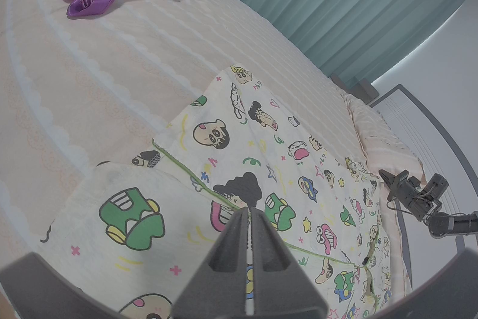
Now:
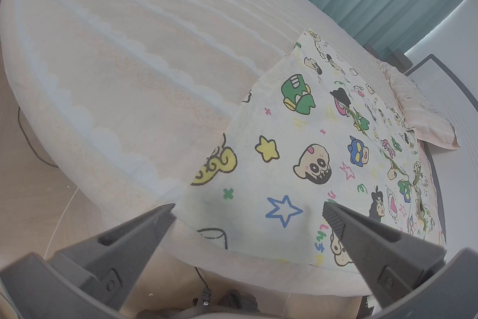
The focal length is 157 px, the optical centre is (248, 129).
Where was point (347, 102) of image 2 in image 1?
[256, 192]
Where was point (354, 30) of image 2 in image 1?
[323, 58]
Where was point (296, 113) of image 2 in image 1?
[121, 250]
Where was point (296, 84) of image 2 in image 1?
[127, 203]
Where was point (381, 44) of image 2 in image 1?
[348, 73]
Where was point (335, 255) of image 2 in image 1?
out of view
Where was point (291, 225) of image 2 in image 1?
out of view
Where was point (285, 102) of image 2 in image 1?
[104, 234]
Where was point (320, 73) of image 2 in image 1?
[223, 145]
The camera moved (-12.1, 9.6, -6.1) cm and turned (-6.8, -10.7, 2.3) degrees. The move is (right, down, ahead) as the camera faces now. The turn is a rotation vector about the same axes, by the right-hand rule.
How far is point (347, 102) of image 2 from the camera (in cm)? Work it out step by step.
Match in image 1: (256, 192)
Lens distortion: too large to triangulate
Estimated depth ≈ 23.3 cm
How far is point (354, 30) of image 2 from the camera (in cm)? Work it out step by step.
Match in image 1: (323, 58)
Lens distortion: too large to triangulate
Estimated depth ≈ 116.5 cm
